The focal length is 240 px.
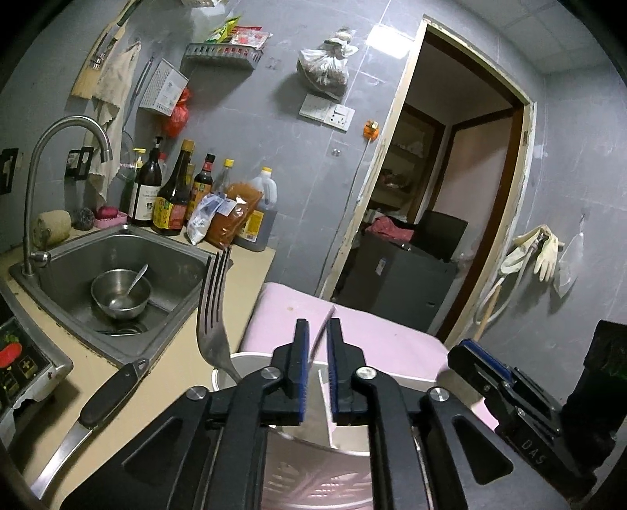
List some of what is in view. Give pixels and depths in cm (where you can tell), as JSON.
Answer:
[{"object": "steel bowl", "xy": [120, 294], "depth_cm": 44.8}, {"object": "white utensil holder", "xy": [251, 363]}]

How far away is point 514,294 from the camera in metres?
0.821

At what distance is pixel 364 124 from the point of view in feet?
2.295

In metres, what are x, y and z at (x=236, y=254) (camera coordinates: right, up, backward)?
(-0.214, 0.028, -0.638)

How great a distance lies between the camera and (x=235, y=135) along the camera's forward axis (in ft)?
2.240

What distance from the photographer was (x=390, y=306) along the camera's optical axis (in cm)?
130.6

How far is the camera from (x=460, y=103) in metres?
1.509

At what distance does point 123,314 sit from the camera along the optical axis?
1.276 feet

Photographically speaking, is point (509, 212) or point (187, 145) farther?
point (509, 212)

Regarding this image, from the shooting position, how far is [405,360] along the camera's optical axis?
16.27 inches

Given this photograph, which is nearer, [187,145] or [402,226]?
[187,145]

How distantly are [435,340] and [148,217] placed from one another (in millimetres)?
847

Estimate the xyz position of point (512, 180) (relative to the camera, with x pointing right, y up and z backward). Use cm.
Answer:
(95.8, 40.5, -81.6)

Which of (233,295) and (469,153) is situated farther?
(469,153)

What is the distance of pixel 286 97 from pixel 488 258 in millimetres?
1084

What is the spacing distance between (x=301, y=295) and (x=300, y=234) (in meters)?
0.327

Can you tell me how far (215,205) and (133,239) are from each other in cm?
25.0

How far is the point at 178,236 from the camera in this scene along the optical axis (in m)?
0.597
